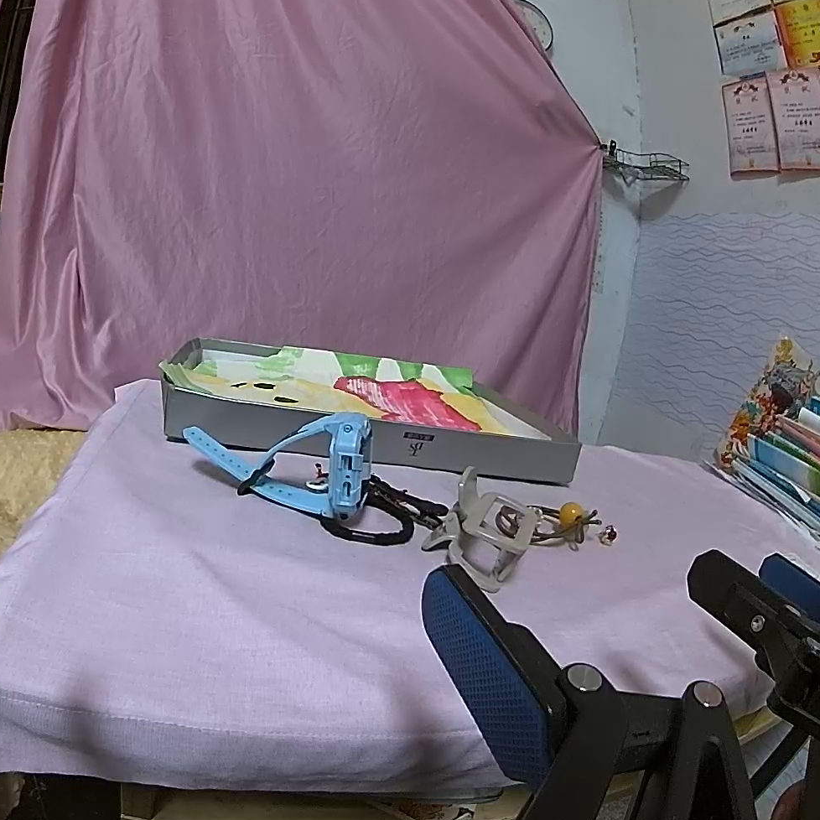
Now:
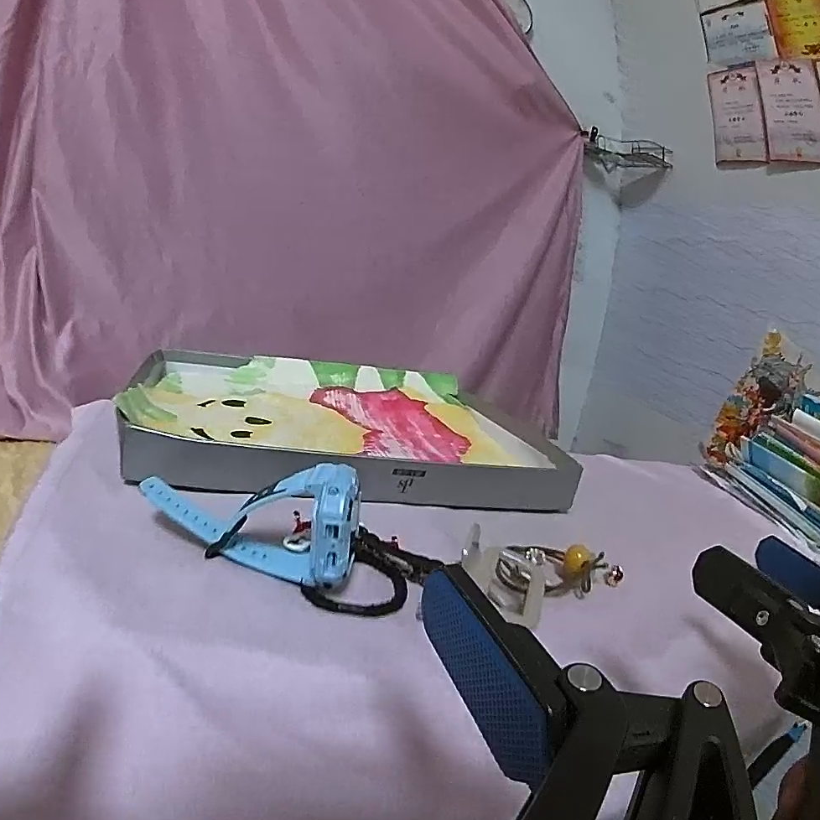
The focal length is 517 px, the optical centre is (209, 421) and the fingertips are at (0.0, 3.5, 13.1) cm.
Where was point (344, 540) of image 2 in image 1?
[357, 472]
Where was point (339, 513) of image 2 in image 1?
[352, 447]
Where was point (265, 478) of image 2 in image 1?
[291, 428]
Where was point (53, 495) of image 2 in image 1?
[104, 444]
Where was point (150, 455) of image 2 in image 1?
[190, 415]
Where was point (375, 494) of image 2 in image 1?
[388, 455]
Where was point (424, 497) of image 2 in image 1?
[434, 463]
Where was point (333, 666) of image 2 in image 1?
[346, 575]
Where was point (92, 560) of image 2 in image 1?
[140, 491]
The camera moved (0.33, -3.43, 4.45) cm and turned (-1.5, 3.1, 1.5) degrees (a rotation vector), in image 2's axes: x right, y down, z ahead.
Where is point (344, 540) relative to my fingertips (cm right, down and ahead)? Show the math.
Same point in image 1: (357, 472)
Lens distortion: small
With the camera's turn undone = (357, 472) rotated by (1.5, -3.1, -1.5) degrees = (328, 454)
Disparity in y = 454 - 540 = -86 px
Pixels from centre = 454 - 421 = 33 px
Depth = (focal length × move down - pixels from centre × move ahead) / disparity = (517 × (-3.43) - 33 × 4.45) / (-86) = (-1773.31 - 146.85) / (-86) = -1920.16 / (-86) = 22.3 cm
Right of the camera ≈ 6.1 cm
Down from the camera ≈ 5.4 cm
From the fingertips = (right, down, depth) - fingertips = (6.1, 5.4, 22.3) - (0.0, 3.5, 13.1) = (6.1, 1.9, 9.2) cm
Would closing now pinch that exact spot? no
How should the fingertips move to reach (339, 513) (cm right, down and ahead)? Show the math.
Same point in image 1: (352, 447)
Lens distortion: small
With the camera's turn undone = (352, 447) rotated by (1.5, -3.1, -1.5) degrees = (323, 430)
Disparity in y = 430 - 513 = -83 px
Pixels from centre = 430 - 421 = 9 px
Depth = (focal length × move down - pixels from centre × move ahead) / disparity = (517 × (-3.43) - 9 × 4.45) / (-83) = (-1773.31 - 40.05) / (-83) = -1813.36 / (-83) = 21.8 cm
Right of the camera ≈ 5.6 cm
Down from the camera ≈ 4.0 cm
From the fingertips = (right, down, depth) - fingertips = (5.6, 4.0, 21.8) - (0.0, 3.5, 13.1) = (5.6, 0.5, 8.7) cm
Would closing now pinch that exact spot? no
